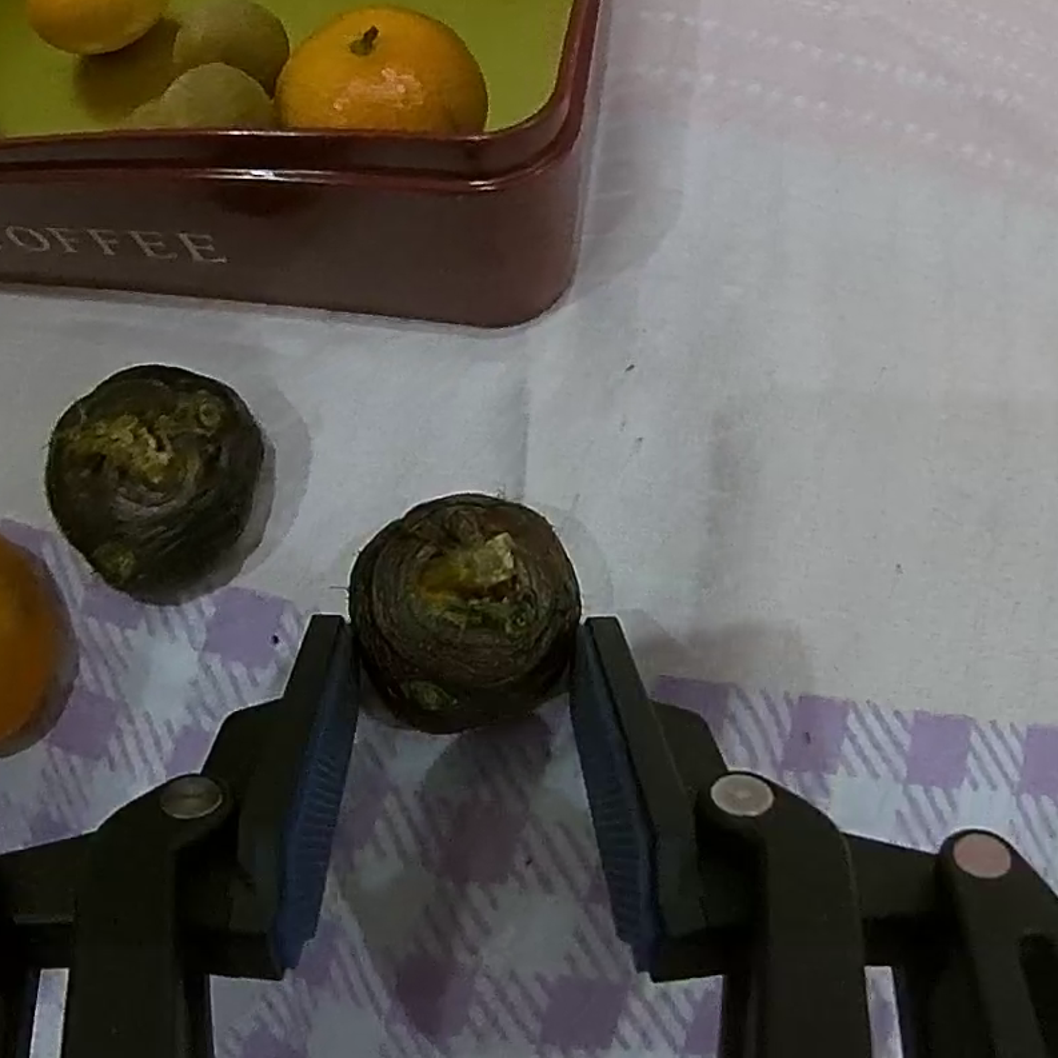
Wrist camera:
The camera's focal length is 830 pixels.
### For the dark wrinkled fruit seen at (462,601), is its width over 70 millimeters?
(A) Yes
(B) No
(B)

